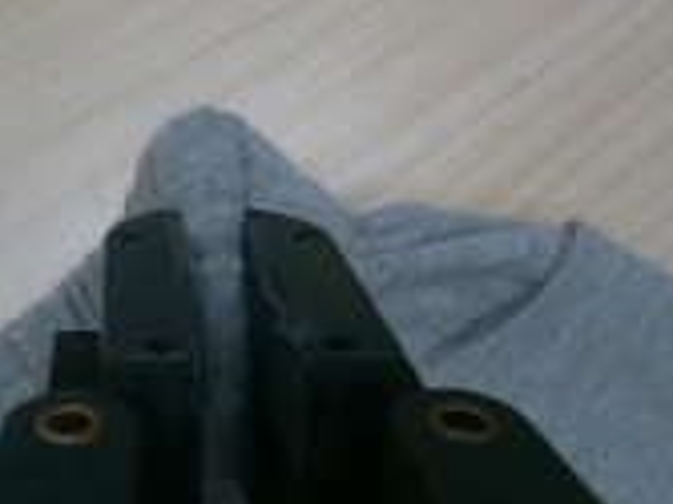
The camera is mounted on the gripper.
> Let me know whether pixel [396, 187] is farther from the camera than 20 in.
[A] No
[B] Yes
A
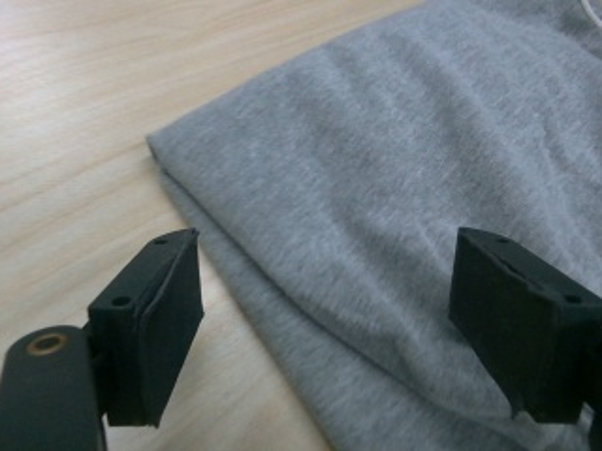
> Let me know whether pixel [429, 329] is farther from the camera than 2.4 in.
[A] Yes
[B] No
A
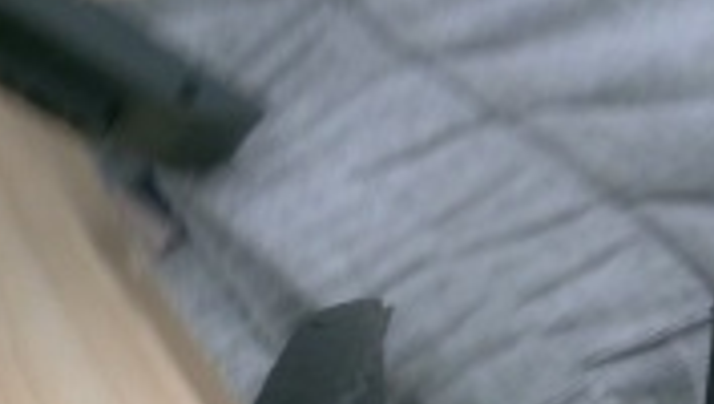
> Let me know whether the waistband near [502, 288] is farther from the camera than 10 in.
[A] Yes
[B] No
B
